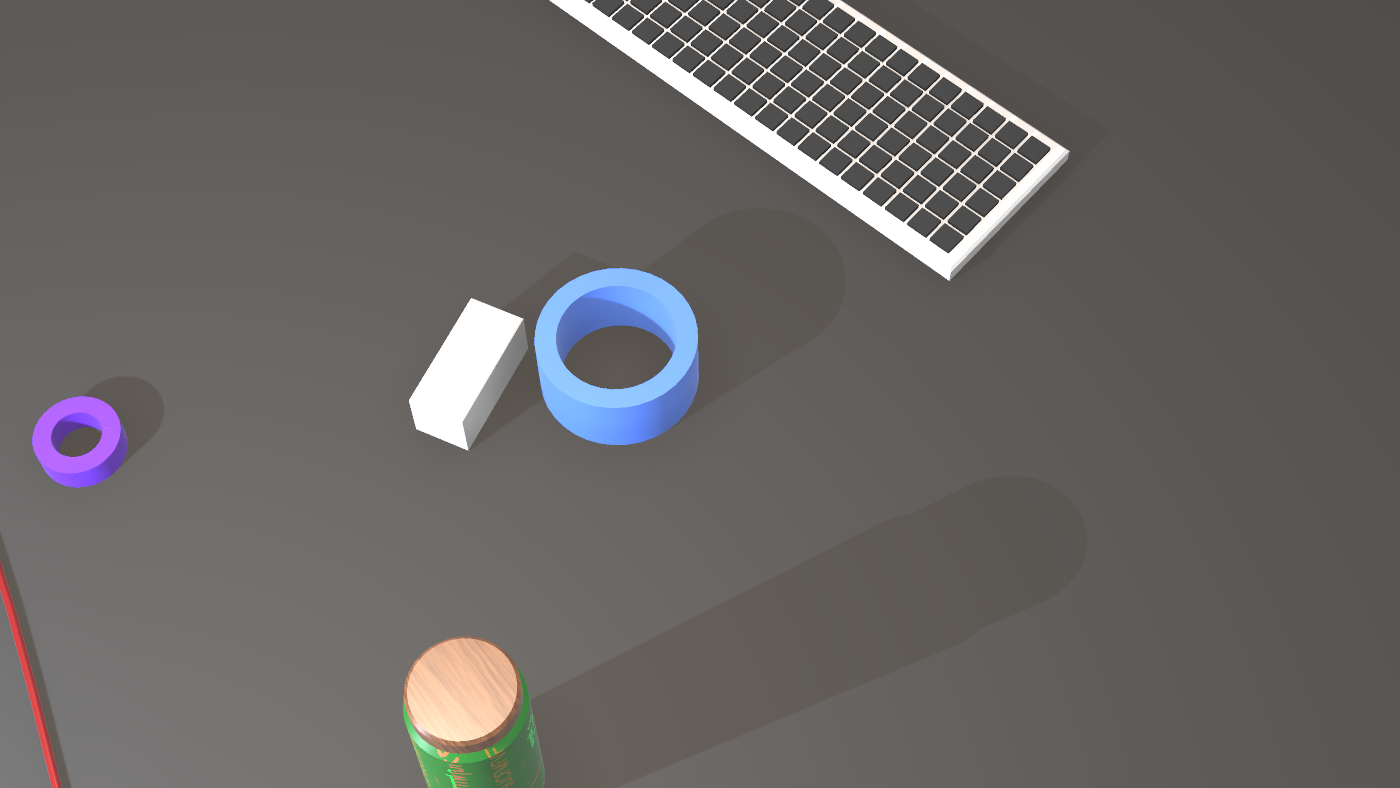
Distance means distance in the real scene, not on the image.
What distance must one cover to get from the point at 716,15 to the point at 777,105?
0.290 feet

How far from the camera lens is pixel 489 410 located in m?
1.396

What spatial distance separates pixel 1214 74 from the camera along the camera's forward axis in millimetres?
1529

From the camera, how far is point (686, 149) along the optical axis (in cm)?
150.2

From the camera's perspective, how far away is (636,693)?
1305 mm

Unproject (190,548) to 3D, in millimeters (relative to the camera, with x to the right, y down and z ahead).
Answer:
(-316, 96, 1356)

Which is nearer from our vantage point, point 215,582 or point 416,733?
point 416,733

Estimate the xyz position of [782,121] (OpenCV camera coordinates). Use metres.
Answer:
(0.056, -0.186, 1.494)

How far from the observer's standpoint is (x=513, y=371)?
4.635ft

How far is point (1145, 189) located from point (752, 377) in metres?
0.305

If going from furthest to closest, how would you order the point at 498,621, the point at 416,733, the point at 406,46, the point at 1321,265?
the point at 406,46 → the point at 1321,265 → the point at 498,621 → the point at 416,733

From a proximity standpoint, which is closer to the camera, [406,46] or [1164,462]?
[1164,462]

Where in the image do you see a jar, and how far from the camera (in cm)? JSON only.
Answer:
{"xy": [472, 718], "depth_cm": 114.6}

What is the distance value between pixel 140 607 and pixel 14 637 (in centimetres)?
7.6

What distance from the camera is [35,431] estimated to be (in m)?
1.377

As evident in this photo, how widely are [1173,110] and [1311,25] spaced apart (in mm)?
129

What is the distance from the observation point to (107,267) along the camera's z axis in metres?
1.460

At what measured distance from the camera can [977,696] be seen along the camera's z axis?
4.269ft
